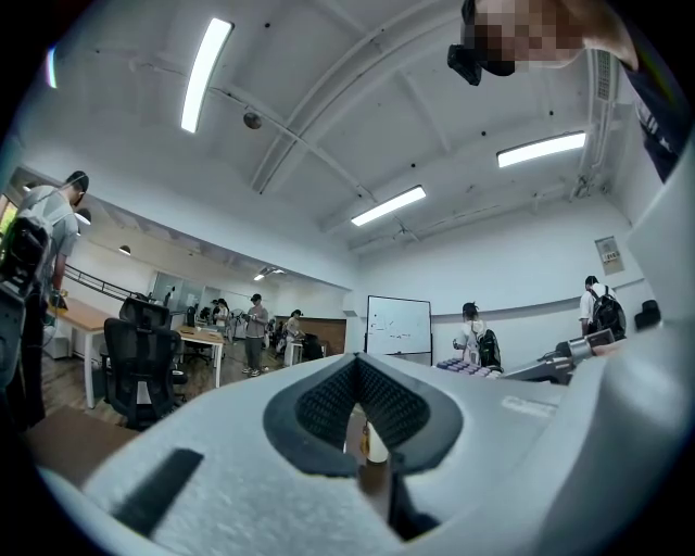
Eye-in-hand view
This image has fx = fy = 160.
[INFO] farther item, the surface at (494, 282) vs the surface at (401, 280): the surface at (401, 280)
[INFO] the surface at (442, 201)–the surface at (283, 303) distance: 20 feet
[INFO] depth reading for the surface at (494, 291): 7 feet
